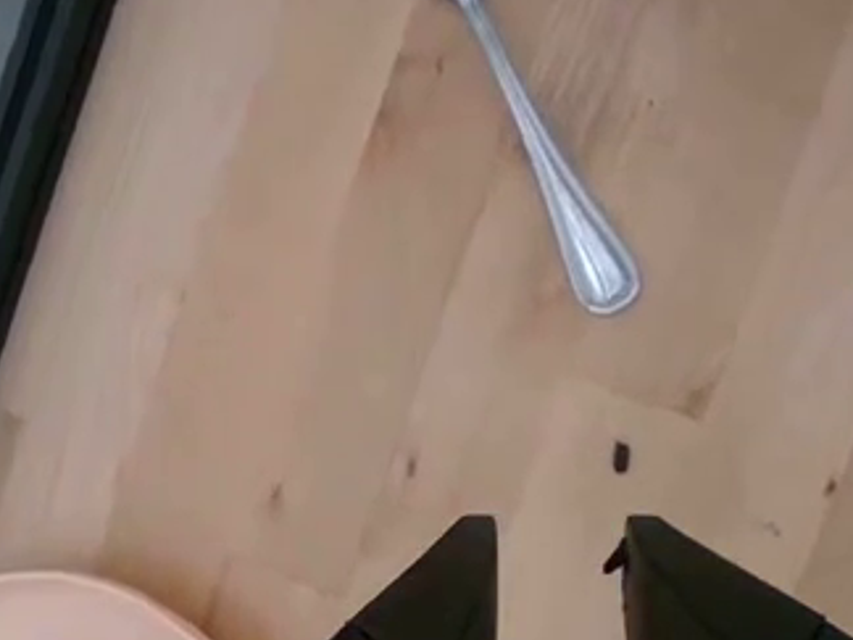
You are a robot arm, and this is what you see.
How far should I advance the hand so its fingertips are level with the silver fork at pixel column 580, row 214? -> approx. 192 millimetres
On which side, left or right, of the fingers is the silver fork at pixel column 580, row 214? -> right
